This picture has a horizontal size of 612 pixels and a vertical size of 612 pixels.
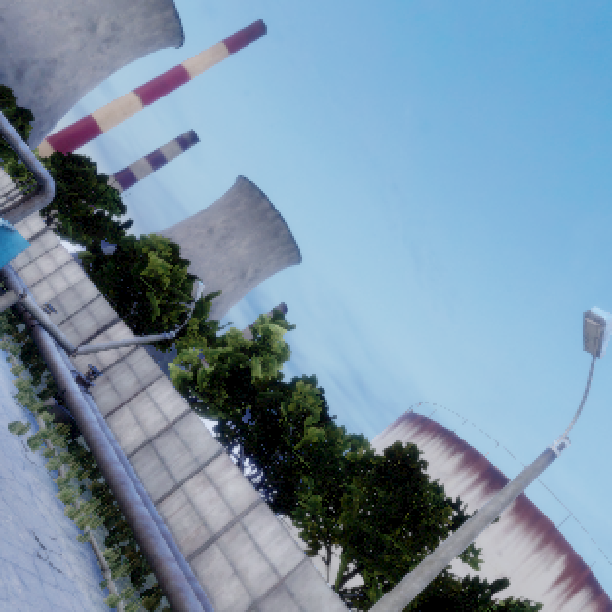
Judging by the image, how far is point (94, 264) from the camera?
4162 centimetres

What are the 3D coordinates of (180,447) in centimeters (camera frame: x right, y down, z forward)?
(-429, 518, 2270)

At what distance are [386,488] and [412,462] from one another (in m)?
1.15

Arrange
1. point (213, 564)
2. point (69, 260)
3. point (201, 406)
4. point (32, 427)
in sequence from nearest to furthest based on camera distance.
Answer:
point (213, 564) < point (32, 427) < point (201, 406) < point (69, 260)

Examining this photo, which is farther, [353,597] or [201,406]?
[201,406]

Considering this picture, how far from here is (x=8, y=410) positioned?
1878 centimetres

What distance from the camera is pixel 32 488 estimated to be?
15.3m

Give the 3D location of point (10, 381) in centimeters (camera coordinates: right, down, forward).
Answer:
(-929, 262, 2167)

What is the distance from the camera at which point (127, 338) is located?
29470 millimetres

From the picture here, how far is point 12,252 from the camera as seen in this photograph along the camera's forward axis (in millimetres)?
28753

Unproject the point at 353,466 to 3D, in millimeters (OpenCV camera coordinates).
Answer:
(1591, 5105, 19041)

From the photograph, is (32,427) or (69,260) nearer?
(32,427)

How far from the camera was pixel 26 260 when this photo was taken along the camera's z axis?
132 feet

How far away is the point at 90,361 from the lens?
29.2m

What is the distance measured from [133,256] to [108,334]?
9.42m

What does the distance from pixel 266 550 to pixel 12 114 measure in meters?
52.2

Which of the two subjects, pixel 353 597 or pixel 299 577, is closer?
pixel 299 577

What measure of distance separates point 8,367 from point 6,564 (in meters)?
13.0

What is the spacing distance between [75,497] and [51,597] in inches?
203

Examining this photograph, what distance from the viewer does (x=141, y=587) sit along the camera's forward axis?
16.5m

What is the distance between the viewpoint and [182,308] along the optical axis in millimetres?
37796

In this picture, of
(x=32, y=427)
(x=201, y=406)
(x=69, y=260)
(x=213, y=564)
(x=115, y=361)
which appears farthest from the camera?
(x=69, y=260)

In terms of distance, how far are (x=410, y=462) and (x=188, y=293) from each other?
22477 millimetres
